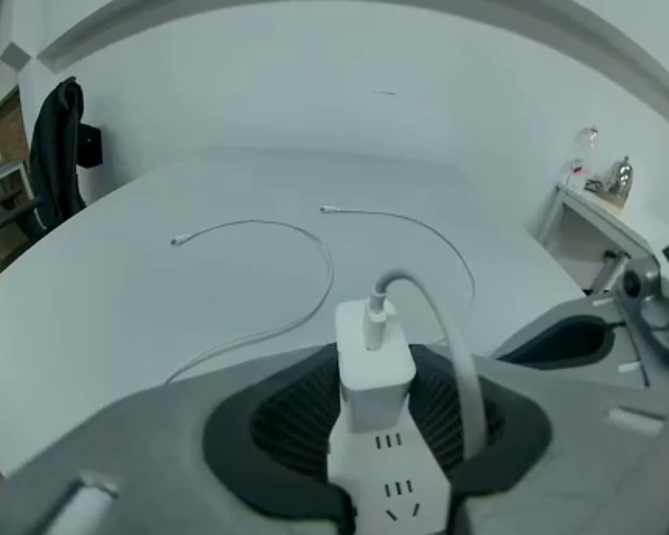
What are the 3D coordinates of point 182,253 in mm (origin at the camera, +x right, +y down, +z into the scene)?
(-223, -16, 323)

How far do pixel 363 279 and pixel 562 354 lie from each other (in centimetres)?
22.0

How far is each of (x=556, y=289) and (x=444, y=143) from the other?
792 millimetres

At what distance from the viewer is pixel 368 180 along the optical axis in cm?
57.5

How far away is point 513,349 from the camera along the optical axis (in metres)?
0.139

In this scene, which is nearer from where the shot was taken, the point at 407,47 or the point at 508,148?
the point at 407,47

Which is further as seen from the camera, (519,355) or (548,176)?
(548,176)

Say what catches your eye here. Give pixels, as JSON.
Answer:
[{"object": "white charger", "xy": [373, 365]}, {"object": "white power strip", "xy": [396, 503]}]

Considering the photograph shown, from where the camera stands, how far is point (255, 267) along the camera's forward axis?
306 mm

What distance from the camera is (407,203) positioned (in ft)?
1.547

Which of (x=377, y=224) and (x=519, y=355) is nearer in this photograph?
(x=519, y=355)

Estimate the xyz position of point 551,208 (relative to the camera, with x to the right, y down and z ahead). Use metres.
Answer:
(1.077, -0.271, 0.842)

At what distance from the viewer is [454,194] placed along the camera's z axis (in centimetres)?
53.7

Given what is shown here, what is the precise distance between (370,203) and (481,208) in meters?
0.280

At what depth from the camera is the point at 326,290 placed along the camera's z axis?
274 millimetres

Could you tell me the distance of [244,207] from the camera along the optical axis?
1.444ft

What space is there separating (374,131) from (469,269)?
78.2 centimetres

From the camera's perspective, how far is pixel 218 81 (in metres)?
0.816
